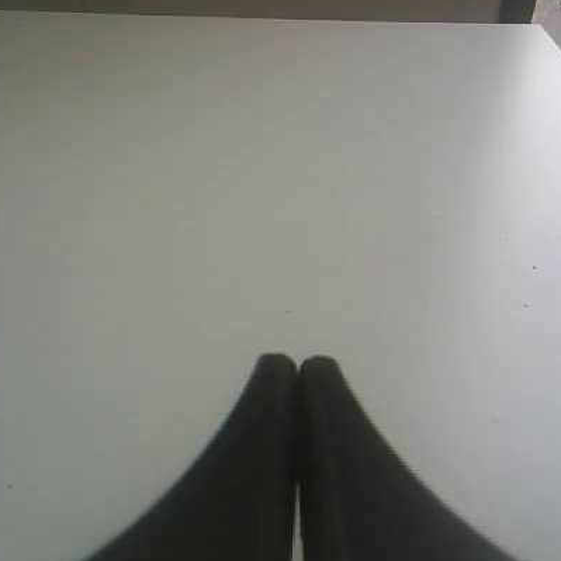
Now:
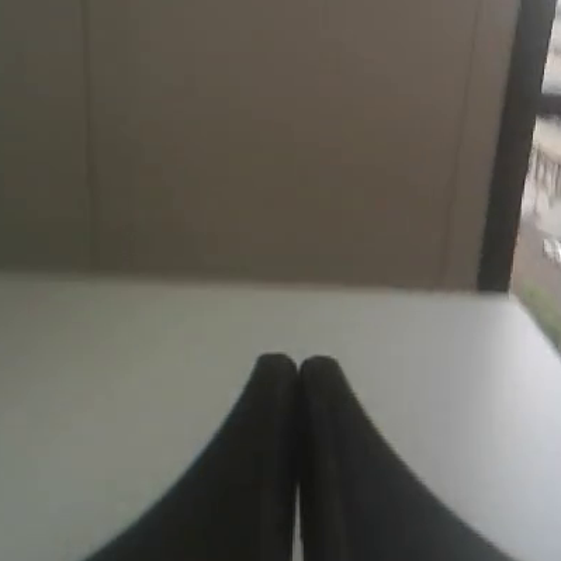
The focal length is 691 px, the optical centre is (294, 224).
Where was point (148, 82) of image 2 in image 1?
out of view
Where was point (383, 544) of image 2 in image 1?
on the gripper
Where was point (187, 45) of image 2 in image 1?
out of view
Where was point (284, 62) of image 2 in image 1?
out of view
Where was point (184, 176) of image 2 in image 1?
out of view
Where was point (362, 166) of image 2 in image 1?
out of view
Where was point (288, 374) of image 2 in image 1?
on the gripper
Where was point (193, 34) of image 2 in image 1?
out of view
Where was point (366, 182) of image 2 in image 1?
out of view
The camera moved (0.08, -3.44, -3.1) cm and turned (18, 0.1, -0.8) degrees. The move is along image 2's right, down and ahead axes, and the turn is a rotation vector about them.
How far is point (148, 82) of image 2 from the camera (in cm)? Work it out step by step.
Match in image 1: out of view, so can't triangulate
Depth by eye: about 87.0 cm
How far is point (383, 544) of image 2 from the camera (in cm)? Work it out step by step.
Match in image 1: it moves with the camera, so can't triangulate
Depth by eye: about 6.6 cm
